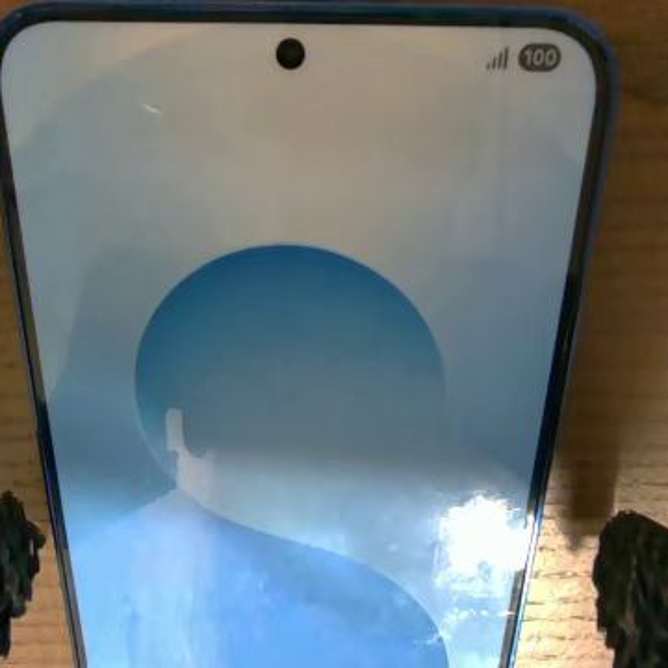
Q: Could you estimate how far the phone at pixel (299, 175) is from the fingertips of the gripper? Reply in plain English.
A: The gap from the gripper tips to the phone at pixel (299, 175) is around 0.057 m.
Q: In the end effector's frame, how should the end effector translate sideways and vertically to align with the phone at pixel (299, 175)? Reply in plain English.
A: The in-plane displacement from the gripper axis to the phone at pixel (299, 175) amounts to 0.001 m to the left and 0.057 m up.
